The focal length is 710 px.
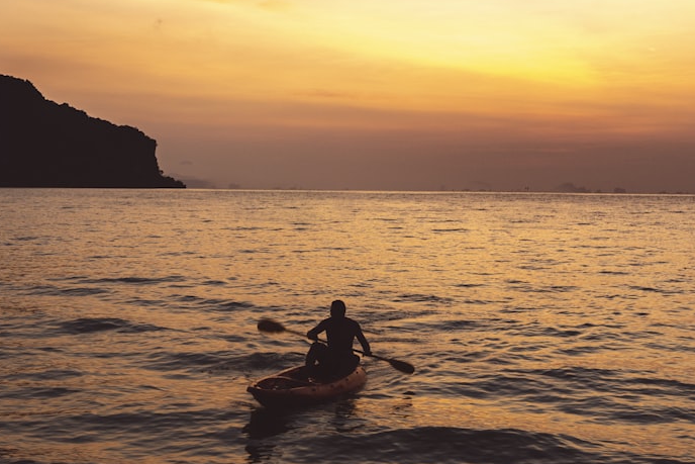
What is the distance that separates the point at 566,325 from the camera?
27010mm

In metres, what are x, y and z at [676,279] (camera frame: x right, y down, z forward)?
(19.02, 2.74, 42.55)

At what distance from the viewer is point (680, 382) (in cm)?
1873

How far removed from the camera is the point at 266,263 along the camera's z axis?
148ft

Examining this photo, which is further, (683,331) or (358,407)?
(683,331)

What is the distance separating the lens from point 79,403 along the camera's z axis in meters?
14.7

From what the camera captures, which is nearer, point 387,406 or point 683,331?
point 387,406

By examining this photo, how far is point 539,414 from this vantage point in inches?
608

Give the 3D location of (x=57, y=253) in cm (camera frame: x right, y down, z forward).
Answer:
(-1964, 145, 4691)

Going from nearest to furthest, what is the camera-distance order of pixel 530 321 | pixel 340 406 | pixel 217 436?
pixel 217 436 → pixel 340 406 → pixel 530 321

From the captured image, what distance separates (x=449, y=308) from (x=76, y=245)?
34.1 metres

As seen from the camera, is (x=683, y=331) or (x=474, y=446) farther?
(x=683, y=331)

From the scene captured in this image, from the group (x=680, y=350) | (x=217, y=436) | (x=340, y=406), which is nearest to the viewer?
(x=217, y=436)

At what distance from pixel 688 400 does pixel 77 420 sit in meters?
13.5

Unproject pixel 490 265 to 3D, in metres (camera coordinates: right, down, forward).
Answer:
(9.61, 2.24, 48.71)

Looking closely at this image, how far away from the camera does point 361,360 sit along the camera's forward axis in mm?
20682

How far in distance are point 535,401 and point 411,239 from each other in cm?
5556

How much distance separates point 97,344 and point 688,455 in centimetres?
1540

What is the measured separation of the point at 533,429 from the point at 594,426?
137 cm

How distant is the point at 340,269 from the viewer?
4339cm

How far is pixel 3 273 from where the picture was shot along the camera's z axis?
35.7 meters

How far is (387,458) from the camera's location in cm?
1263

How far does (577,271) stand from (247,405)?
3515cm
